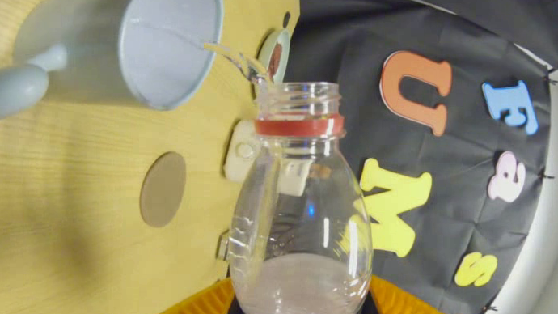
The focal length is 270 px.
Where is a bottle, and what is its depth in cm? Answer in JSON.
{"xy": [299, 254], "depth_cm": 9.1}
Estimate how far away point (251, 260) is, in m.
0.10
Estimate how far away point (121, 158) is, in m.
0.22
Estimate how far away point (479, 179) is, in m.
0.95
